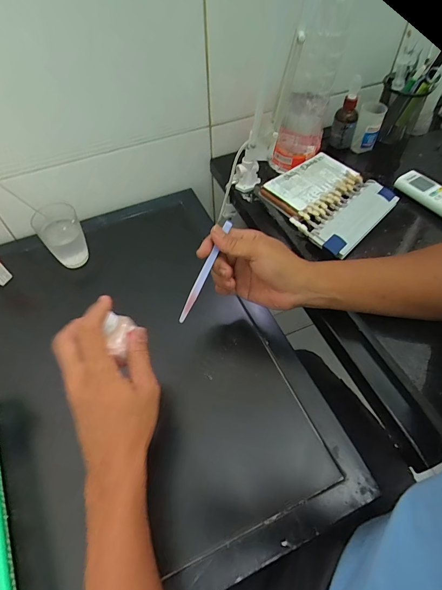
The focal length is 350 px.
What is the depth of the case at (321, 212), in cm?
55.9
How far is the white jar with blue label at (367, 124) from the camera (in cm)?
66.4
